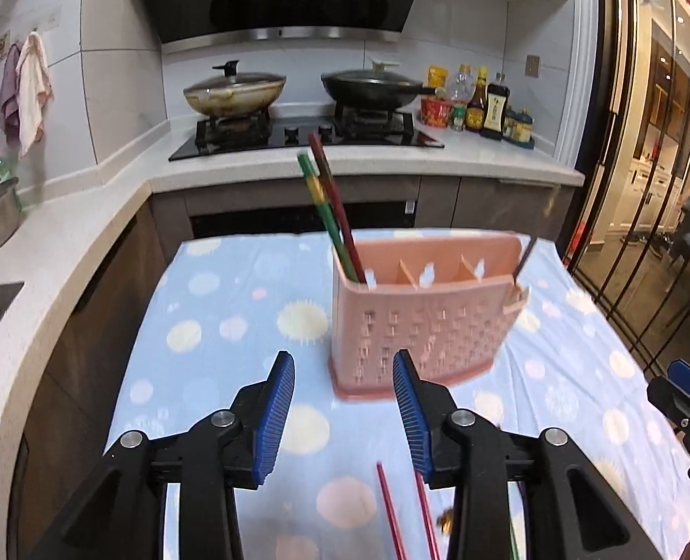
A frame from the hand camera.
- Is the point at (315, 23) more in the foreground than the point at (437, 124)?
- Yes
- Is the camera more than 200 centimeters away from the point at (508, 133)?
- No
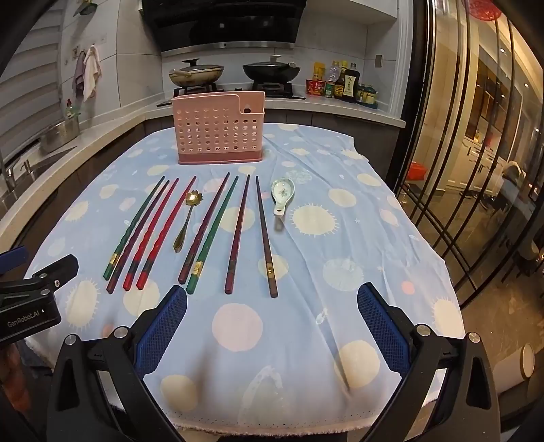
- Is the point at (335, 329) more in the foreground than the point at (276, 50)?
- Yes
- Is the camera more than 28 centimeters away from the point at (257, 405)?
- No
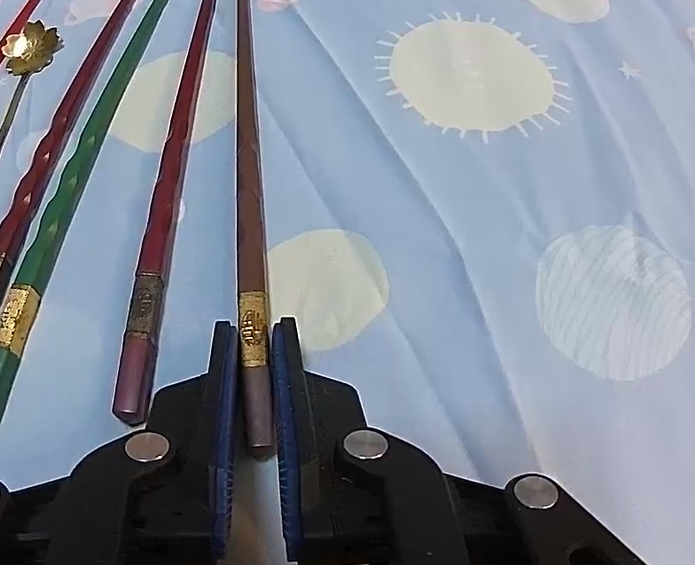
- Is the point at (676, 125) more in the foreground than the point at (167, 359)?
- No
- Is the camera more than 40 centimeters away from the point at (313, 44)?
- No
